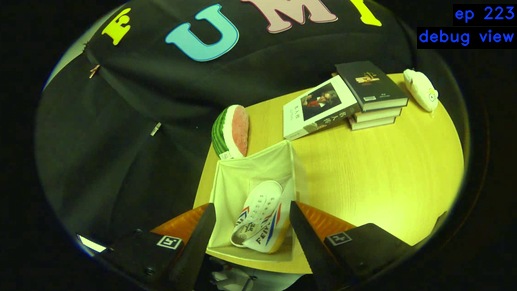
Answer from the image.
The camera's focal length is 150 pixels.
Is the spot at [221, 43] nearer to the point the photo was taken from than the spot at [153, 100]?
yes
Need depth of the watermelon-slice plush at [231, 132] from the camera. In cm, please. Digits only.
54.4
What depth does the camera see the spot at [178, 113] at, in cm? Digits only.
89.8
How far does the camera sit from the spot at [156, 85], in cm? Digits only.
69.2
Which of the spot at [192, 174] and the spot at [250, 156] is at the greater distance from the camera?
spot at [192, 174]
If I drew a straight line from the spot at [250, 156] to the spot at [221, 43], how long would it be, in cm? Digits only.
62.2
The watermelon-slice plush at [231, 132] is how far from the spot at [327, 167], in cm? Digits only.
36.0
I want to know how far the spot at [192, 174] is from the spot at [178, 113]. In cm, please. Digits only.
55.5
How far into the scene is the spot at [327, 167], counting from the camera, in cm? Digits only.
40.6
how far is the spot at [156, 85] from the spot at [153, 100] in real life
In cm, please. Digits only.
14.3
